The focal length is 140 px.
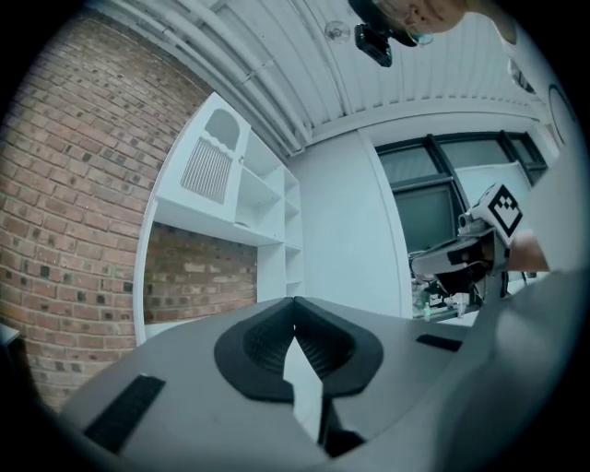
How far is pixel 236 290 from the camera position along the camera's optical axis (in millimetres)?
833

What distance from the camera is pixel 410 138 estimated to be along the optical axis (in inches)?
54.44

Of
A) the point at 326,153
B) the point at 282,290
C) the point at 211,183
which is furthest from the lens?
the point at 326,153

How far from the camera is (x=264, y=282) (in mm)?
881

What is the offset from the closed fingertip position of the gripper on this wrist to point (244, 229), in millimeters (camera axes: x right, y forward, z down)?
(-237, 500, -74)

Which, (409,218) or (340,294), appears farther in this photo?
(409,218)

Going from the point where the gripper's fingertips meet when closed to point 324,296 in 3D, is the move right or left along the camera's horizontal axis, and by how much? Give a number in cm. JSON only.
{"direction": "right", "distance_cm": 25.5}

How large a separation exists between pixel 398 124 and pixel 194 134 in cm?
212.9

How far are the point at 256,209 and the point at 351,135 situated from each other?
1548 millimetres

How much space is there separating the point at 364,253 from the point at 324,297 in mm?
534

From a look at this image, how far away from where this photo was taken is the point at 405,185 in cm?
134.3

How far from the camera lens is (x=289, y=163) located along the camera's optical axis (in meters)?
1.787

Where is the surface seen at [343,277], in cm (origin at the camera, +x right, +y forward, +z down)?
(42.8, 116.6, 38.7)

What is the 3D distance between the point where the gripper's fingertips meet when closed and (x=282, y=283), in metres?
0.764

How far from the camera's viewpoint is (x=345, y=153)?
1466 mm

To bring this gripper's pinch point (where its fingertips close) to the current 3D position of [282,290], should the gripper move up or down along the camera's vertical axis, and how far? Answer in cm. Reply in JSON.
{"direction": "down", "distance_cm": 29.9}

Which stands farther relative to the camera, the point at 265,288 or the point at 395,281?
the point at 395,281

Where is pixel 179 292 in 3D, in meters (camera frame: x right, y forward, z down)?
(-0.556, 0.523, 0.285)

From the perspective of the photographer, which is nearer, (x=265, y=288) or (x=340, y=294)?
(x=265, y=288)

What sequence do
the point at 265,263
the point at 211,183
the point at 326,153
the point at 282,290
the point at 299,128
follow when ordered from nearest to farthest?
1. the point at 211,183
2. the point at 282,290
3. the point at 265,263
4. the point at 299,128
5. the point at 326,153

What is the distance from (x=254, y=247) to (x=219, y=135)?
2.578ft

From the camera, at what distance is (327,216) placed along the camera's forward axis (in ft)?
4.497

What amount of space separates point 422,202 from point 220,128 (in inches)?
79.97

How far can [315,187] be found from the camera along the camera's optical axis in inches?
59.59

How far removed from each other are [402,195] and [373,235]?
812 millimetres

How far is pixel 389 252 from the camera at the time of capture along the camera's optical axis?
1.055m

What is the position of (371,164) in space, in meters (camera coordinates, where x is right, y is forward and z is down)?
(0.829, 1.299, -0.747)
